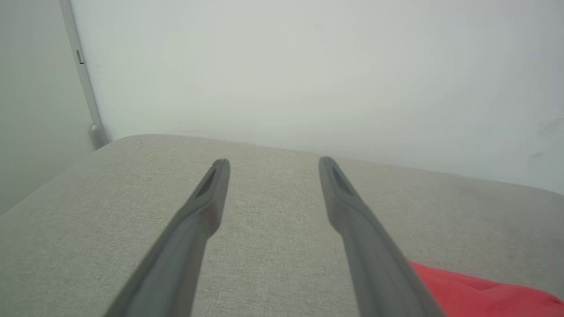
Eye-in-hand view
Euclidean distance the garment near (480, 296) to the spot at (322, 45) ... 21.8in
depth reading for the garment near (480, 296) ... 8.8in
farther object (the spot at (322, 45) | the spot at (509, 255)) ... The spot at (322, 45)
less depth (the spot at (518, 70) vs the spot at (435, 203)) ... The spot at (435, 203)
range to the spot at (150, 27) ... 22.7in
lens-to-spot at (463, 63) distance ... 21.5in
the spot at (497, 47) depth estimate ... 20.4in
